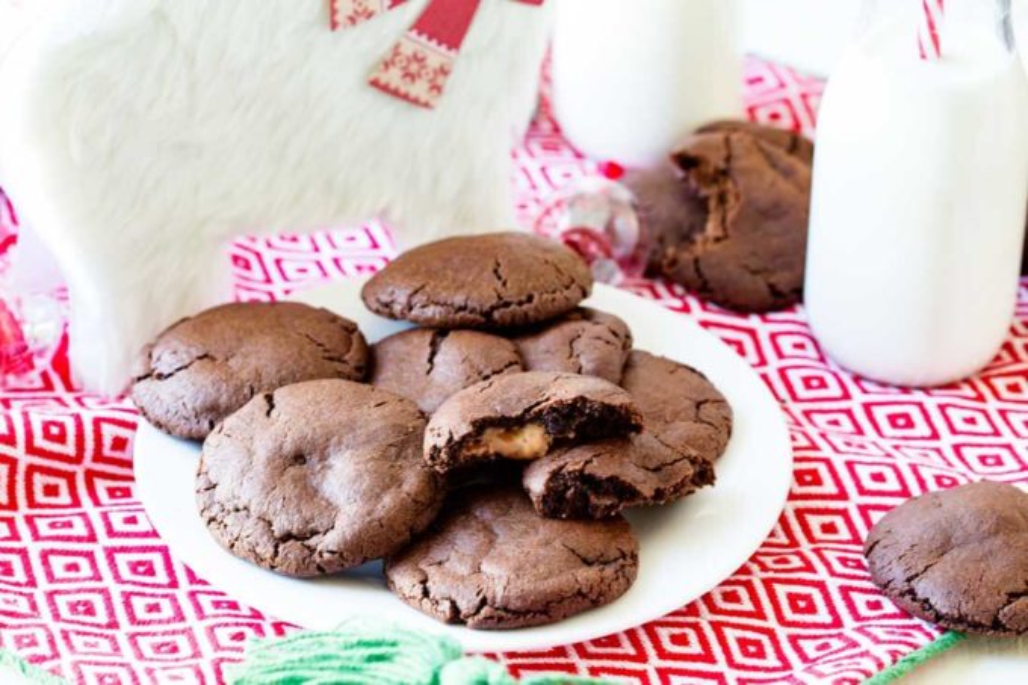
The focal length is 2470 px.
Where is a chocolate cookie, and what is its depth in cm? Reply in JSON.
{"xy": [513, 564], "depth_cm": 75.9}
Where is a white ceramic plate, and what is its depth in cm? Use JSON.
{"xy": [661, 533], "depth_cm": 80.6}
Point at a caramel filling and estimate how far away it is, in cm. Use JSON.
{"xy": [513, 442], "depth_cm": 77.9}
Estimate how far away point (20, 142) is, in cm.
81.8
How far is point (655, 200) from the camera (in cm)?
99.5
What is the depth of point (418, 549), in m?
0.78
